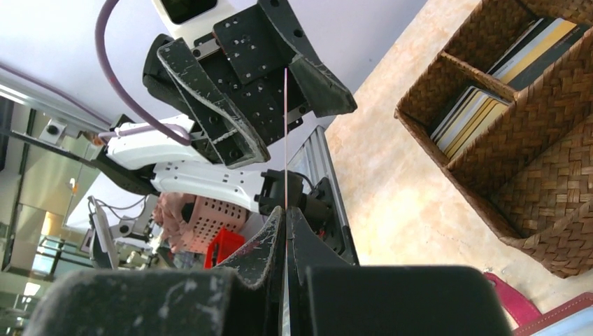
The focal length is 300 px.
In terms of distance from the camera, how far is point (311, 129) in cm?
84.4

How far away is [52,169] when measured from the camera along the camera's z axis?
308.2 cm

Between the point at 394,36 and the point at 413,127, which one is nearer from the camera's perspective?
the point at 413,127

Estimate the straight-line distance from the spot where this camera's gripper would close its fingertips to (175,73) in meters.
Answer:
0.13

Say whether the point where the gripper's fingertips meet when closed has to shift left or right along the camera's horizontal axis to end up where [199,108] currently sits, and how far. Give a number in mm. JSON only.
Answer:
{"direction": "left", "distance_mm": 66}

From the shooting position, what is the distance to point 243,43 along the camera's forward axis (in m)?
0.23

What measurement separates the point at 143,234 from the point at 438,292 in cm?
94.0

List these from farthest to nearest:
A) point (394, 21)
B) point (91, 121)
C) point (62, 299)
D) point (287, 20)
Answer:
point (91, 121) → point (394, 21) → point (287, 20) → point (62, 299)

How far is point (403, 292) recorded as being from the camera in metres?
0.03

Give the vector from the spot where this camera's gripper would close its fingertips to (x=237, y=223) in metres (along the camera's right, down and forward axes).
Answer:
(-0.190, 0.154, 0.839)

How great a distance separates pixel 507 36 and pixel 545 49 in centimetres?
5.7

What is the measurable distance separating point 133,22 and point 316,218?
572 millimetres

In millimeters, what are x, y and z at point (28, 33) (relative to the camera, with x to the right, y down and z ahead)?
(-579, -293, 646)

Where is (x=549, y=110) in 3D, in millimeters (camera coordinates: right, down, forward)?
(230, -54, 272)

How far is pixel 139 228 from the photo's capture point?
32.16 inches

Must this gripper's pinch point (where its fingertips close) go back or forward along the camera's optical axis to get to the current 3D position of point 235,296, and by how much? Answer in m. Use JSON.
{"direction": "back", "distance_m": 0.111}

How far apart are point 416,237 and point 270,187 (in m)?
0.25

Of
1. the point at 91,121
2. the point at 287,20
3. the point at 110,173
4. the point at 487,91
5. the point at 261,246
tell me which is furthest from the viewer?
the point at 91,121

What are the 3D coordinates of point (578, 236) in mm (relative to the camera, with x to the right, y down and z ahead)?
(199, 47, 211)

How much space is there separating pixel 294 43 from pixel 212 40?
6.9 cm

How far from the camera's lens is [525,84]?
0.34 meters

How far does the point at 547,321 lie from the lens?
0.24 m

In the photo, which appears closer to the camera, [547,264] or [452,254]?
[547,264]

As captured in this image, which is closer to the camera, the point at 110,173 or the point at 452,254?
the point at 452,254

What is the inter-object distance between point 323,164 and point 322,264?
642mm

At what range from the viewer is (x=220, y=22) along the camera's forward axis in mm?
230

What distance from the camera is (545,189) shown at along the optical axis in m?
0.29
